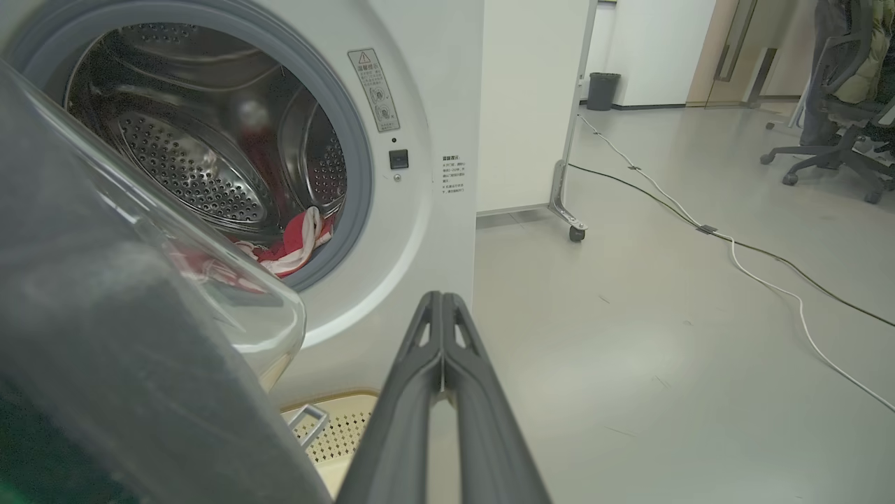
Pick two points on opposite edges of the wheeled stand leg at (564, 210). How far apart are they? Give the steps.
Physical size: about 24.0 cm
Edges: (553, 174), (575, 242)
Size in the image = sqrt((575 - 553)^2 + (242 - 174)^2) = 71 px
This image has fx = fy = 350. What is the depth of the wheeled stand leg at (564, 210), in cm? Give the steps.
Depth = focal length * physical size / size in the image = 350 * 24.0 / 71 = 118.3 cm
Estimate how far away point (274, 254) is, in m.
0.455
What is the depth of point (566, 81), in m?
0.978
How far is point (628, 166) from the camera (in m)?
1.765
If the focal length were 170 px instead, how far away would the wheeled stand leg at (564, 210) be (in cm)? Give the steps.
Depth = focal length * physical size / size in the image = 170 * 24.0 / 71 = 57.5 cm
